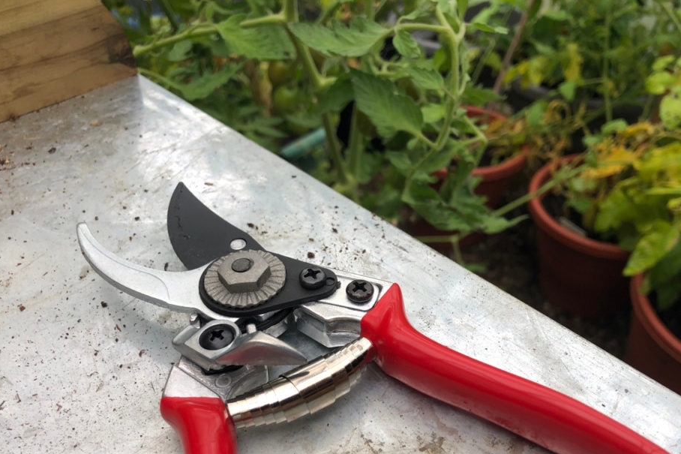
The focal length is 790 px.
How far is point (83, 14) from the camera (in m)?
0.354
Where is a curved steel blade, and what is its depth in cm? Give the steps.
Position in the image: (145, 278)
Opposite edges: (79, 246), (221, 315)
Size in pixels = sqrt((221 - 79)^2 + (315 - 246)^2) = 158 px
Actual size: about 5.5 cm
Depth = focal length * actual size / size in pixels = 790 * 5.5 / 158 = 27.5 cm
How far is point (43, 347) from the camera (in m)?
0.283
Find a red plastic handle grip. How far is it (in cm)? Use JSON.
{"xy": [524, 409], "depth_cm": 24.8}
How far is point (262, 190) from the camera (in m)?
0.334
